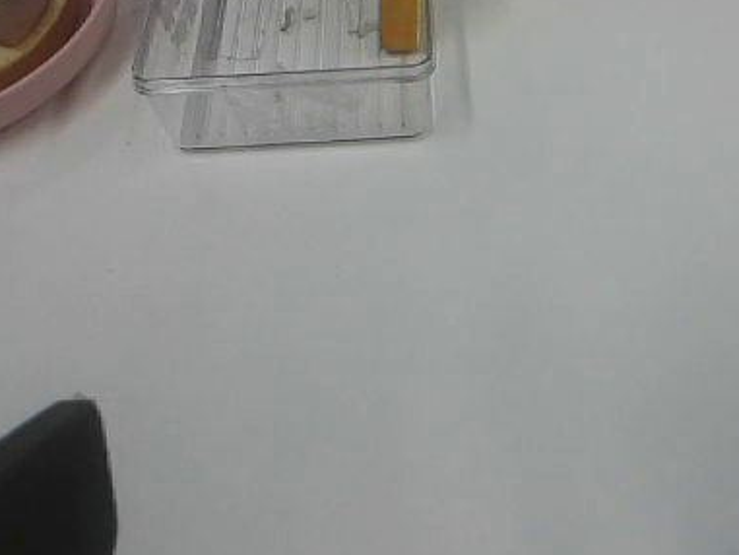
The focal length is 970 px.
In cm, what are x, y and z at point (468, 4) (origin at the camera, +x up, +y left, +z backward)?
(14.5, -5.2, -50.6)

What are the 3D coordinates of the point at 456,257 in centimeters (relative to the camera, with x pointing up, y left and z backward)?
(0.9, -3.7, -41.0)

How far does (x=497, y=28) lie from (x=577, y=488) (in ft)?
0.826

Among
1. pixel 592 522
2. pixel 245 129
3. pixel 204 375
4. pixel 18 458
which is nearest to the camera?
pixel 18 458

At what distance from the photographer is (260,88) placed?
0.421m

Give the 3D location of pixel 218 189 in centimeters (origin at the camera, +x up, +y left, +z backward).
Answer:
(4.0, 6.8, -44.6)

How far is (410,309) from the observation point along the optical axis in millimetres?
397

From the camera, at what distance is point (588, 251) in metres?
0.405

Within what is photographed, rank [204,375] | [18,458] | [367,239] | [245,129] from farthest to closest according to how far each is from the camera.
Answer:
[245,129], [367,239], [204,375], [18,458]

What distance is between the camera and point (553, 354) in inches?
14.87

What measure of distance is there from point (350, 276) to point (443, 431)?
0.082 meters

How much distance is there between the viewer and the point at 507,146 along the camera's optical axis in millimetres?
444

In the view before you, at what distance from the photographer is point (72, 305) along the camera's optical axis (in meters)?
0.416

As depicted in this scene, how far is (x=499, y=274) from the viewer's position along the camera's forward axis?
0.403 meters

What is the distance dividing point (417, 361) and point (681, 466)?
0.105m

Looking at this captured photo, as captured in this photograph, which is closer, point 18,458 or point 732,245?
point 18,458

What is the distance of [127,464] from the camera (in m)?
0.371

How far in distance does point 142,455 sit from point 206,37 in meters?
0.230

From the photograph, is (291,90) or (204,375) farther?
(291,90)

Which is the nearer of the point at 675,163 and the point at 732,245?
the point at 732,245

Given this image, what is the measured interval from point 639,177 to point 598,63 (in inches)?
3.05

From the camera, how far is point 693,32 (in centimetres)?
47.7

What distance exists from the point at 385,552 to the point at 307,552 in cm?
2.6
